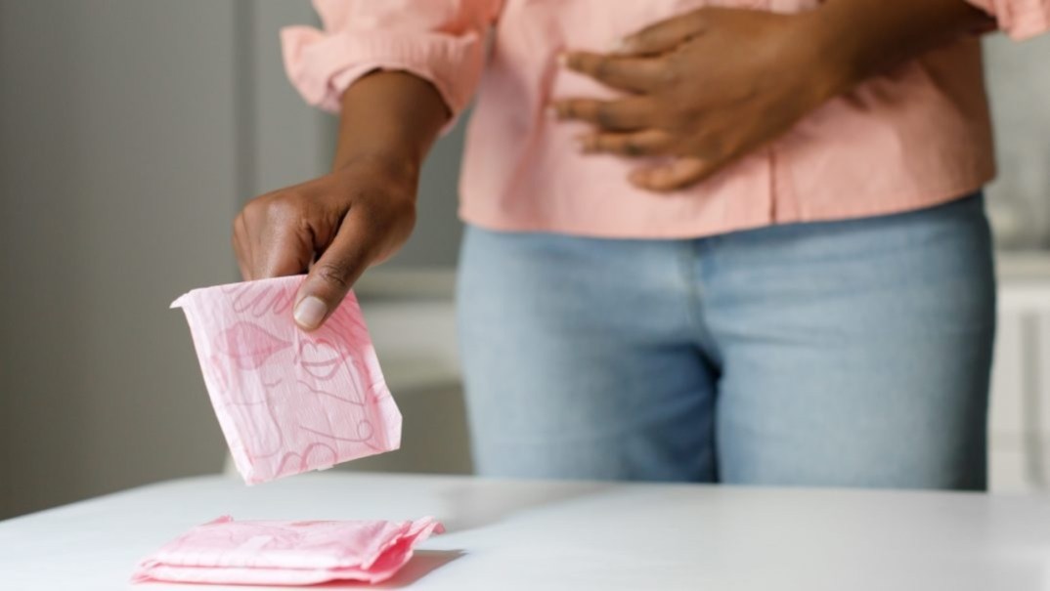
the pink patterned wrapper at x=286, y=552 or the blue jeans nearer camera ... the pink patterned wrapper
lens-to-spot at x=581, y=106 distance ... 114.0 centimeters
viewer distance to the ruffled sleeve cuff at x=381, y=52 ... 109.1 centimeters
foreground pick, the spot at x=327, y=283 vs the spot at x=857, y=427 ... the spot at x=327, y=283
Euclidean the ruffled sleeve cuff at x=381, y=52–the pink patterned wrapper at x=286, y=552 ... 36.7 centimeters
